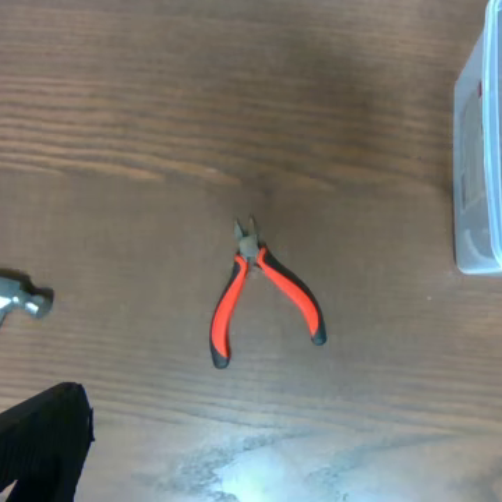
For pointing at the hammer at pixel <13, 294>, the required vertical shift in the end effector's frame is down.
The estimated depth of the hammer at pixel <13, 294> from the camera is 318 mm.
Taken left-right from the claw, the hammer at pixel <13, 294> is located 212 mm left.
